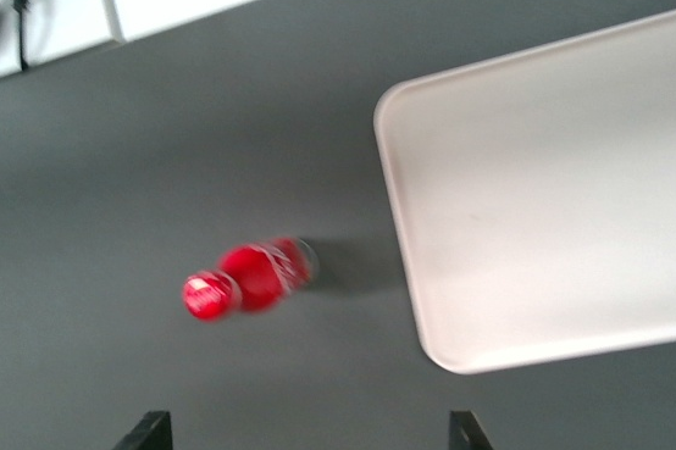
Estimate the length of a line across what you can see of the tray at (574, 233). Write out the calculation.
True size ≈ 27.7 cm
Edges: (544, 47), (594, 352)
Apparent size = √((594 - 544)² + (352 - 47)²) = 309 px
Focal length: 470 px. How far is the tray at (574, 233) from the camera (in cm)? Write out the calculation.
Depth = focal length × true size / apparent size = 470 × 27.7 / 309 = 42.1 cm
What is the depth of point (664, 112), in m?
0.399
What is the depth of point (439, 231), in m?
0.437
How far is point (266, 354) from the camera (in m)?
0.473
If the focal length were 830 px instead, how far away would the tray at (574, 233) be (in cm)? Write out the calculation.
Depth = focal length × true size / apparent size = 830 × 27.7 / 309 = 74.4 cm
